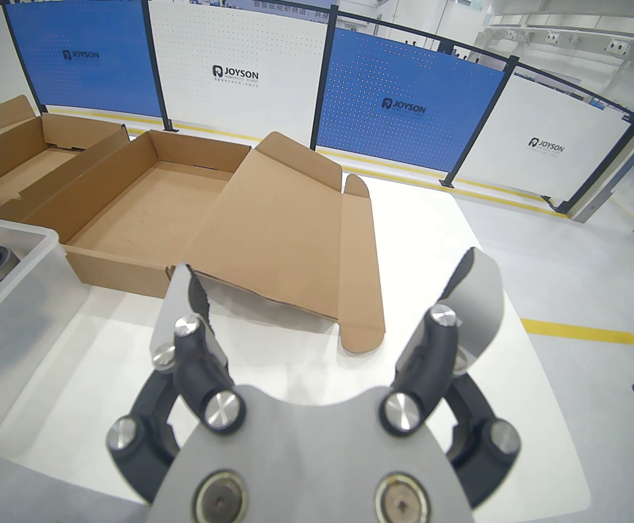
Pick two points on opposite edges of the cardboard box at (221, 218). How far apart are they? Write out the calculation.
Actual size ≈ 48.2 cm
Endpoints: (73, 180), (376, 258)
Apparent size = sqrt((376 - 73)^2 + (258 - 180)^2) = 313 px
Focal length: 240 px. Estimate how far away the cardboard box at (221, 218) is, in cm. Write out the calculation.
Distance = focal length * actual size / apparent size = 240 * 48.2 / 313 = 37.0 cm
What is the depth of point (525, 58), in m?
2.052
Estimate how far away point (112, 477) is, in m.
0.176
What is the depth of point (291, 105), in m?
2.126
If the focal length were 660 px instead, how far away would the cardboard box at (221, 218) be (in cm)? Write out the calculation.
Distance = focal length * actual size / apparent size = 660 * 48.2 / 313 = 101.6 cm
